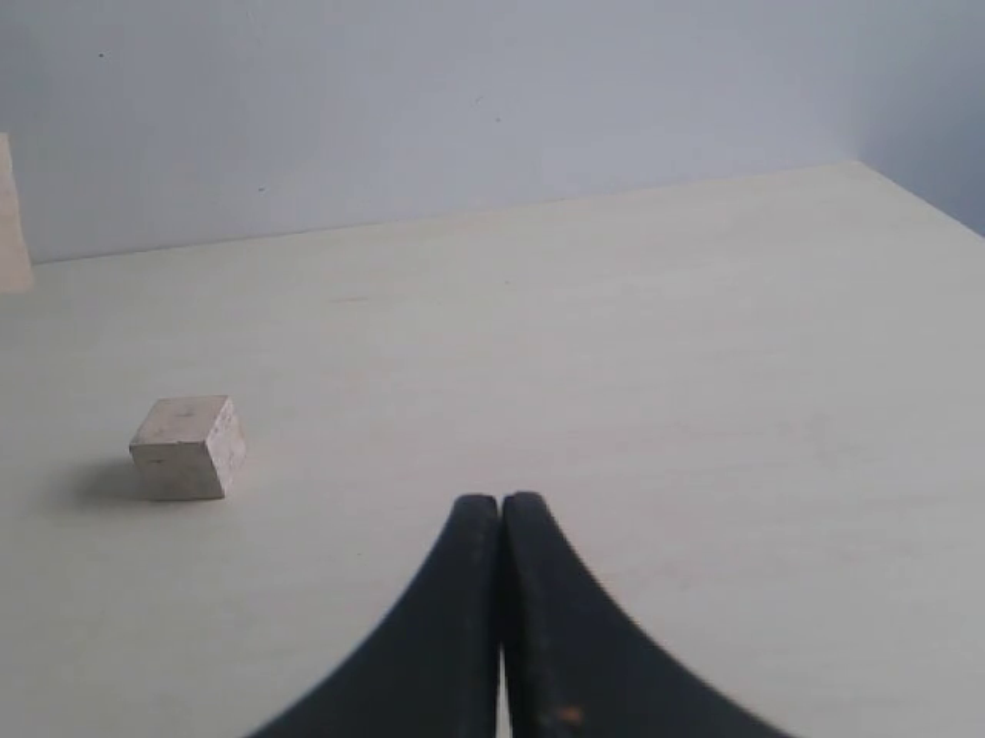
Q1. Determine the physical width of the small cube at [186, 449]. Roughly is fine.
A1. 6 cm

Q2. Estimate depth: the small cube at [186, 449]. Roughly is fine.
A2. 38 cm

